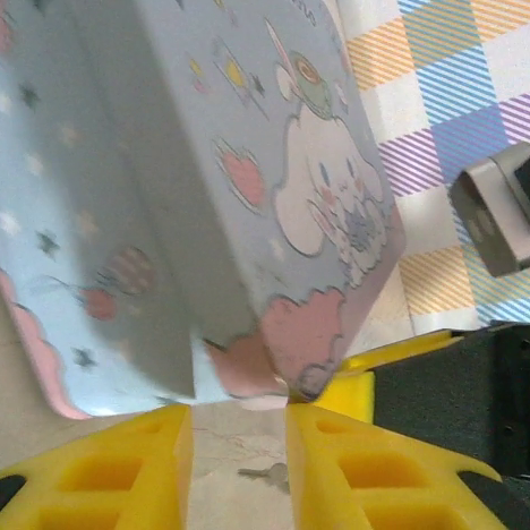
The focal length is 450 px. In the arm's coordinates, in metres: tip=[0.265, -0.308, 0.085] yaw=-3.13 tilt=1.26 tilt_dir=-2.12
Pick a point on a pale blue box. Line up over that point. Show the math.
Pale blue box: at (254, 179)
Where the gripper would land: (36, 444)
Error right in the picture ≈ -0.016 m (measured in the arm's xy plane; from this camera angle, the point appears right of the landing spot)
Error up in the picture ≈ 0.049 m
Picture right, in the arm's axes = (cos(yaw), sin(yaw)) = (cos(-3.13), sin(-3.13)) = (-1.000, -0.012)
Picture up, in the arm's axes = (-sin(yaw), cos(yaw)) = (0.012, -1.000)
Move = error right · picture right + error up · picture up = -0.016 · (-1.000, -0.012) + 0.049 · (0.012, -1.000) = (0.017, -0.049) m
Goal = tip + move = (0.265, -0.308) + (0.017, -0.049) = (0.282, -0.357) m
Length of the move = √(0.017² + (-0.049)²) = 0.052 m
Already lined up (within 0.02 m)? 0.052 ≥ 0.02, so no
